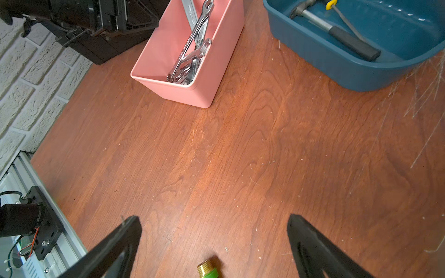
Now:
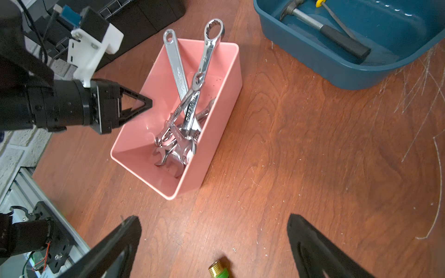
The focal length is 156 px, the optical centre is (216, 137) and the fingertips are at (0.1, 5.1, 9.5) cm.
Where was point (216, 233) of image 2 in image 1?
[209, 231]
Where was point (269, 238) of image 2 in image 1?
[264, 240]
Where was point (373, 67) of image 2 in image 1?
[385, 64]
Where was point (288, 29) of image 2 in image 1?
[296, 25]
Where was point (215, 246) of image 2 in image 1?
[206, 244]
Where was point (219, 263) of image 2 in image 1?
[209, 262]
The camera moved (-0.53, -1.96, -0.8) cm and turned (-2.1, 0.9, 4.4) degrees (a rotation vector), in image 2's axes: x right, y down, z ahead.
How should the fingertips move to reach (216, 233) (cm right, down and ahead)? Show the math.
Same point in image 1: (209, 231)
Lens distortion: small
With the camera's turn undone = (209, 231) rotated by (2.1, -0.9, -4.4) degrees = (214, 224)
Parallax in y = 224 - 233 = -9 px, too small to triangulate
Depth ≈ 25.4 cm
Right of the camera ≈ 0.0 cm
Down from the camera ≈ 14.7 cm
Offset = (right, down, depth) - fingertips = (0.0, 14.7, 25.4) - (0.1, 5.1, 9.5) = (-0.1, 9.6, 15.9) cm
If I closed now, would that point be between the fingertips? no
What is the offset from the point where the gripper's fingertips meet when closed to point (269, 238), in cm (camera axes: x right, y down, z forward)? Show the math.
Same point in image 1: (264, 240)
Lens distortion: small
With the camera's turn undone = (264, 240) rotated by (2.1, -0.9, -4.4) degrees = (268, 228)
Parallax in y = 228 - 238 = -10 px
Pixels from centre = 228 - 137 = 91 px
Depth = (focal length * move down - pixels from centre * move ahead) / parallax = (156 * (-1.96) - 91 * (-0.8)) / (-10) = (-305.76 - (-72.8)) / (-10) = -232.96 / (-10) = 23.3 cm
Right of the camera ≈ 8.0 cm
Down from the camera ≈ 14.2 cm
Offset = (right, down, depth) - fingertips = (8.0, 14.2, 23.3) - (0.1, 5.1, 9.5) = (7.9, 9.1, 13.8) cm
If I closed now, would that point be between the fingertips? no
